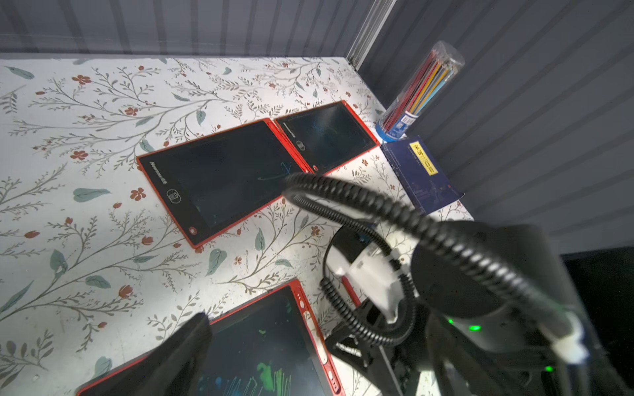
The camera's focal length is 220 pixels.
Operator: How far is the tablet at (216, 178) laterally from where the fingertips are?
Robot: left 5.7 inches
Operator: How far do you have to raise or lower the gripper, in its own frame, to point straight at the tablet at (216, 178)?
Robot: down 1.3 inches
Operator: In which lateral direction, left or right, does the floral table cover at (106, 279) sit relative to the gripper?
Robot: left
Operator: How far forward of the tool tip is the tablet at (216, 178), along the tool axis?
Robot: about 9.4 inches
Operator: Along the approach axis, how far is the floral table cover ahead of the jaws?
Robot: about 4.2 inches
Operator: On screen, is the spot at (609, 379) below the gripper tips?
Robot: yes
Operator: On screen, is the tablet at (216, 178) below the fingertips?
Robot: no
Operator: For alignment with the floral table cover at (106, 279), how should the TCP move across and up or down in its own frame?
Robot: left 8.5 inches, then down 3.4 inches
